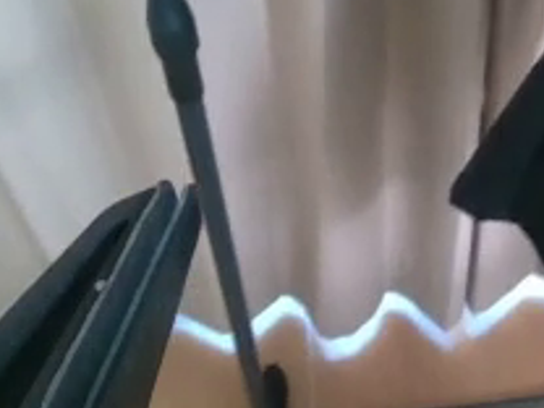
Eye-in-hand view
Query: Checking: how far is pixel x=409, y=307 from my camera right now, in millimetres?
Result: 1446 millimetres
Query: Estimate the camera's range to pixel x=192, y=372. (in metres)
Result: 1.426 metres
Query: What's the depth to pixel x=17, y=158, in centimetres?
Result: 114.7 centimetres
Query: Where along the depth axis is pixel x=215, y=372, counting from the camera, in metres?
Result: 1.419 metres
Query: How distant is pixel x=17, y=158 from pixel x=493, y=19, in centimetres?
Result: 61.0 centimetres
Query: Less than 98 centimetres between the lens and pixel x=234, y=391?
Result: No
